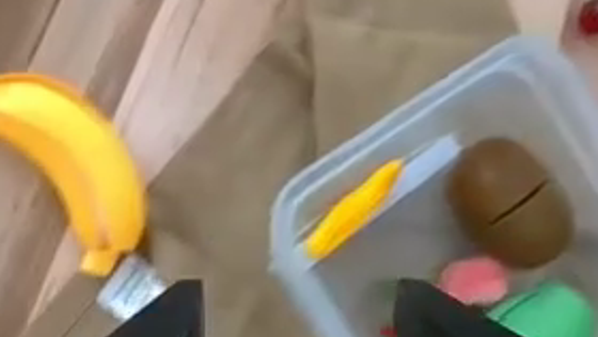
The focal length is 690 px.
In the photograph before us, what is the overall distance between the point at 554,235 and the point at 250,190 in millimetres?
145

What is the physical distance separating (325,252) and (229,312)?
0.057 metres

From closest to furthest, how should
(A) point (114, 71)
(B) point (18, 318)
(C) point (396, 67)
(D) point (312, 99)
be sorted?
(B) point (18, 318) < (A) point (114, 71) < (D) point (312, 99) < (C) point (396, 67)

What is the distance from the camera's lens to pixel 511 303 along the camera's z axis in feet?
1.100

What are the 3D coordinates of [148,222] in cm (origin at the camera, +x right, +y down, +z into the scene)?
(-6.7, 2.4, 30.1)

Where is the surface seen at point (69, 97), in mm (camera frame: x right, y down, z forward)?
(-98, -31, 290)

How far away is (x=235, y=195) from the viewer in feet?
1.089

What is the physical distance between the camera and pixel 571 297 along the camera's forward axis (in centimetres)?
33.3

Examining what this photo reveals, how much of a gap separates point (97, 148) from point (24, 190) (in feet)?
0.144

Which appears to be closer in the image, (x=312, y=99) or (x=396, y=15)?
(x=312, y=99)

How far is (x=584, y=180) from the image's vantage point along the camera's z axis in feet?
1.147

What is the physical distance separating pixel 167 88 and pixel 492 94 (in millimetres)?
157

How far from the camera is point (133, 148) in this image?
1.054ft

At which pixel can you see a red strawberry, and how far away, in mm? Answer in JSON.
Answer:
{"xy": [475, 280], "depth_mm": 336}

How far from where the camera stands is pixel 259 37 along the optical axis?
35.8 centimetres

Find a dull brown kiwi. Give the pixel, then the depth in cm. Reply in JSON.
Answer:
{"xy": [513, 199], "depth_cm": 33.0}

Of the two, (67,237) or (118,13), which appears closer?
(67,237)

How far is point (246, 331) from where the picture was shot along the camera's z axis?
30.2cm

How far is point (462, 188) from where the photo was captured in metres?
0.342
